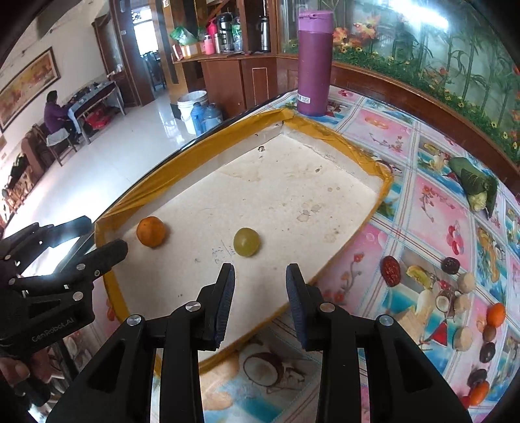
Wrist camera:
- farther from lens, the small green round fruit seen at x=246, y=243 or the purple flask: purple flask
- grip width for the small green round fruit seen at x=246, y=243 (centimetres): 2.4
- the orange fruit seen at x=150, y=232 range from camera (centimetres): 18.0
